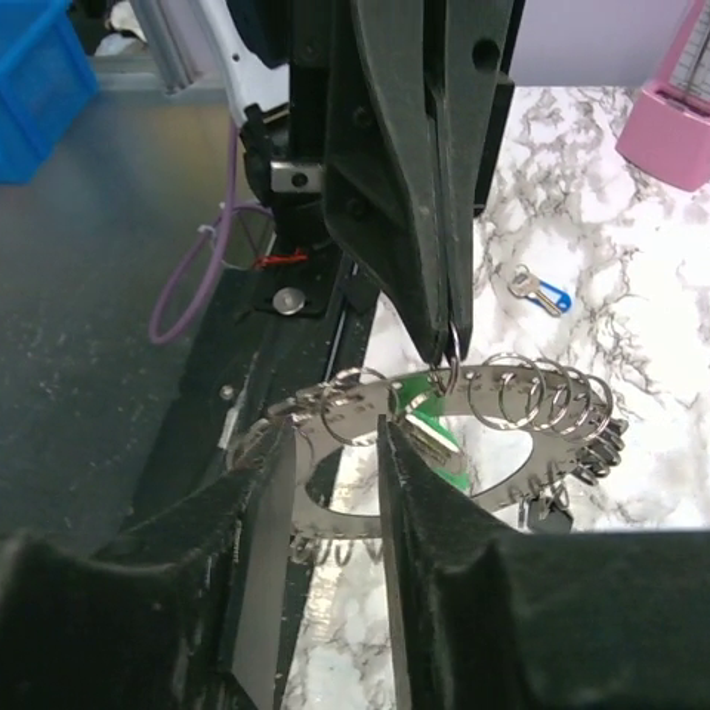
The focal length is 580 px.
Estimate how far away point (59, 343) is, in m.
0.545
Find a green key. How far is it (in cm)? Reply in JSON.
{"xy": [425, 416], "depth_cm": 16.6}
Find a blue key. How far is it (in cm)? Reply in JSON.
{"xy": [543, 293], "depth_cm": 49.9}
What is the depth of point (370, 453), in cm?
44.4
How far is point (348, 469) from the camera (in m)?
0.438
